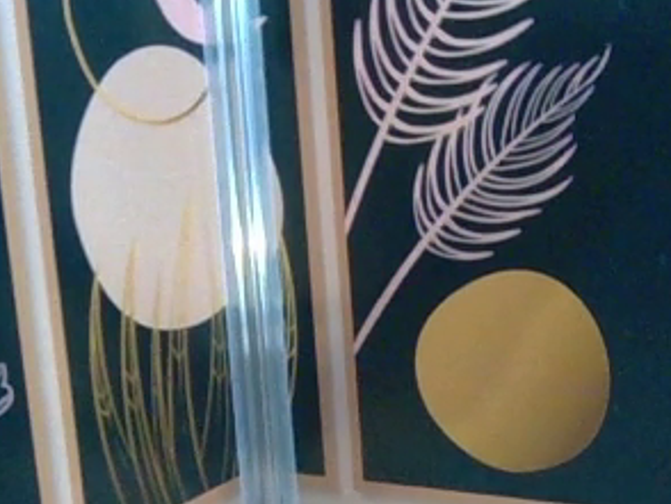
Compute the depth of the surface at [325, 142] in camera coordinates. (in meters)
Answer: ~0.854 m.
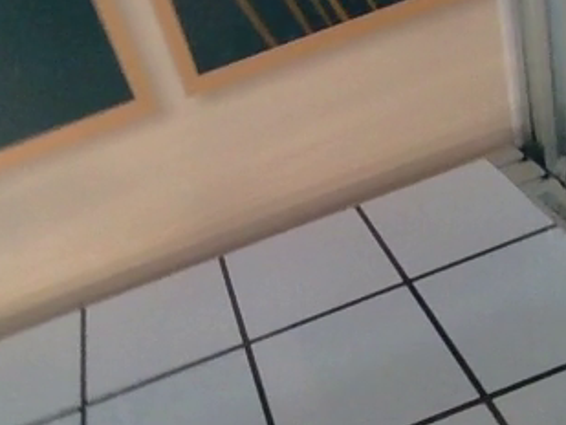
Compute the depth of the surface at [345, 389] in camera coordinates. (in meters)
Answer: ~0.364 m.
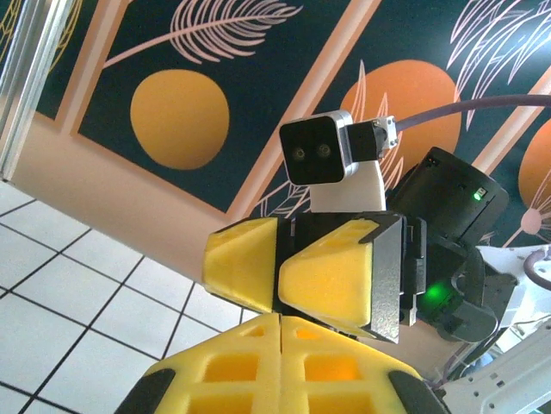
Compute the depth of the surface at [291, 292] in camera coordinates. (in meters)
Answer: ~0.133 m.
